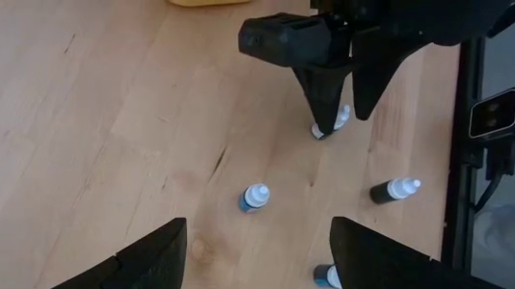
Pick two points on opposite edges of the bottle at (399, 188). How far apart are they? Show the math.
Real size ~ 4.6 cm
Opposite edges: (371, 195), (420, 184)
Size in the image = sqrt((420 - 371)**2 + (195 - 184)**2) = 50 px
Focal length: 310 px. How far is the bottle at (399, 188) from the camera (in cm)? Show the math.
Depth = focal length * real size / size in the image = 310 * 4.6 / 50 = 28.5 cm
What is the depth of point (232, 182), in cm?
27.6
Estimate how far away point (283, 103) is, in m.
0.306
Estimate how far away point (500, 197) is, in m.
0.317
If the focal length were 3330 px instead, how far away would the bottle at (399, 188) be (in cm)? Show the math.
Depth = focal length * real size / size in the image = 3330 * 4.6 / 50 = 306.4 cm
